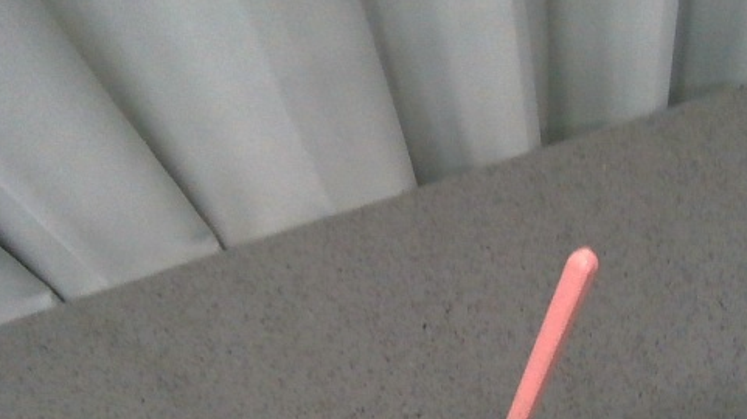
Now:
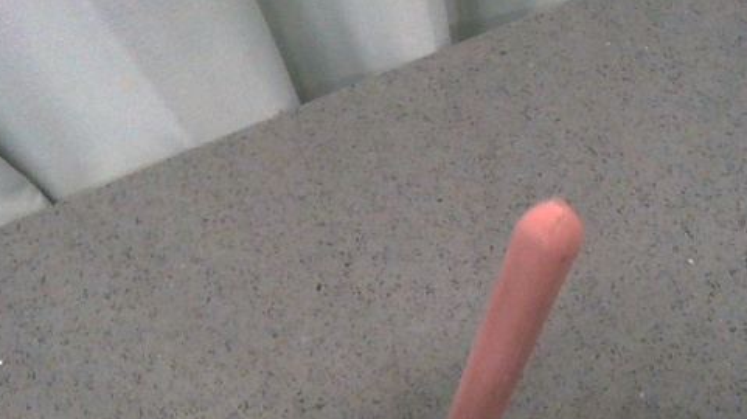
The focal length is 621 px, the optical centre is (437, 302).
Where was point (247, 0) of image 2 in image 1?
[390, 110]
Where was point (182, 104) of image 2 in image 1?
[332, 182]
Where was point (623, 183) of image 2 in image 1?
[672, 264]
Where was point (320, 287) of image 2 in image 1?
[425, 326]
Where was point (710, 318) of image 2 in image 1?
[734, 373]
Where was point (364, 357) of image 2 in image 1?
[455, 381]
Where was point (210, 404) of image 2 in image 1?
[335, 406]
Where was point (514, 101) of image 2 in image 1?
[588, 194]
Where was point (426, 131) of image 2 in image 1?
[516, 213]
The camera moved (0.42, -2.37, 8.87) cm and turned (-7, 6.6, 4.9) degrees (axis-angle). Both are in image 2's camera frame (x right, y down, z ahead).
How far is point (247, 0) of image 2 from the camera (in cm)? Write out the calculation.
Same point in image 1: (390, 110)
Lens distortion: small
Corrected for the turn = (390, 110) rotated by (7, -6.6, -4.9) degrees = (292, 27)
Disparity in x = 292 - 247 = 45 px
Pixels from centre = 292 - 437 = -145 px
Depth = (focal length * move right - pixels from centre * move ahead) / disparity = (621 * 0.42 - (-145) * 8.87) / 45 = (260.82 - (-1286.15)) / 45 = 1546.97 / 45 = 34.4 cm
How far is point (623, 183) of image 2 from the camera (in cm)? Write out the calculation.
Same point in image 1: (672, 264)
Lens distortion: small
Corrected for the turn = (672, 264) rotated by (7, -6.6, -4.9) degrees = (589, 173)
Disparity in x = 589 - 623 = -34 px
Pixels from centre = 589 - 437 = 152 px
Depth = (focal length * move right - pixels from centre * move ahead) / disparity = (621 * 0.42 - 152 * 8.87) / (-34) = (260.82 - 1348.24) / (-34) = -1087.42 / (-34) = 32.0 cm
